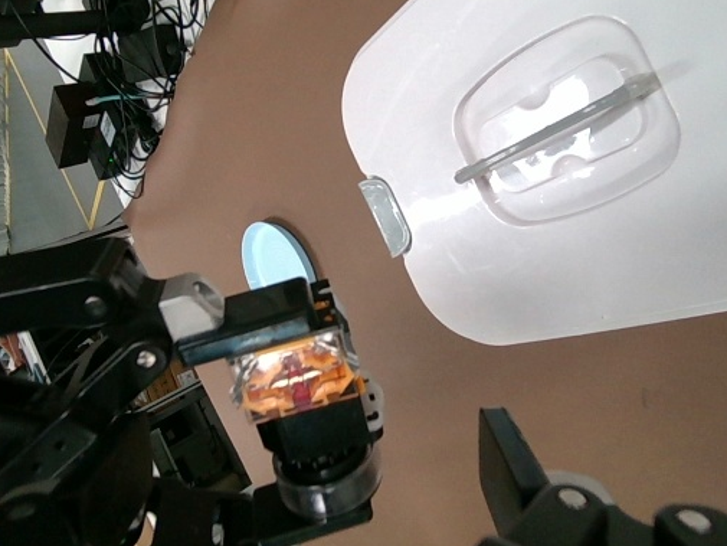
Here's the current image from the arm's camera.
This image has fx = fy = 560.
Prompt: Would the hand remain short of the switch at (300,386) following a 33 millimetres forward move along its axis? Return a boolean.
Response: False

